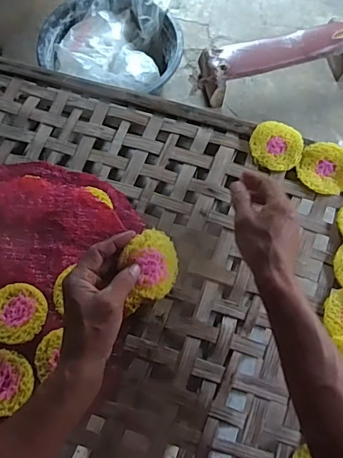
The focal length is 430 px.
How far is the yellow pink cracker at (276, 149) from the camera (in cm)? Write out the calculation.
Opposite edges: (248, 145), (304, 145)
Real size ≈ 8.2 cm
Size in the image = 304 − 248 = 56 px
Depth = focal length × real size ÷ size in the image = 430 × 8.2 ÷ 56 = 63.0 cm
